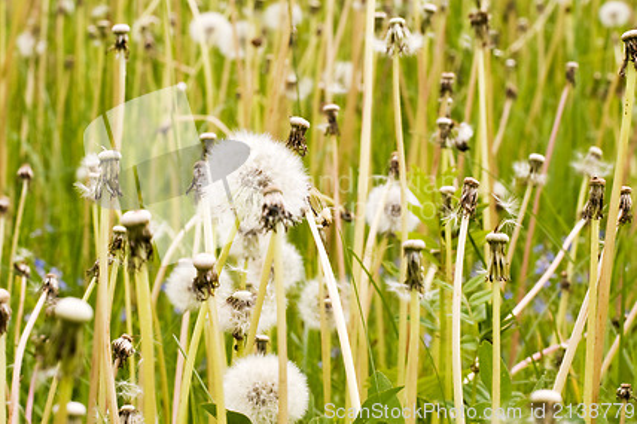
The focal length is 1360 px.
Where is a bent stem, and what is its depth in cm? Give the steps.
Location: (337, 316)
Endpoints: (308, 212), (359, 408)
Span in the image = √((359 − 308)² + (408 − 212)²) = 203 px
True span ≈ 9.0 cm
Distance from the camera = focal length × true span / span in the image = 1360 × 9.0 / 203 = 60.3 cm
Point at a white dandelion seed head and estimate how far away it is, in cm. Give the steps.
Location: (255, 180)
Endpoints: (203, 188), (308, 180)
Span in the image = √((308 − 203)² + (188 − 180)²) = 105 px
True span ≈ 5.1 cm
Distance from the camera = focal length × true span / span in the image = 1360 × 5.1 / 105 = 66.1 cm
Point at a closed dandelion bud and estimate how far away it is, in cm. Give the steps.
Location: (69, 332)
Endpoints: (61, 369), (75, 298)
Span in the image = √((75 − 61)² + (369 − 298)²) = 72 px
True span ≈ 2.5 cm
Distance from the camera = focal length × true span / span in the image = 1360 × 2.5 / 72 = 47.2 cm
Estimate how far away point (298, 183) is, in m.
0.650
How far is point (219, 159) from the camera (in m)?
0.682
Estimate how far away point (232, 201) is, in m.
0.662
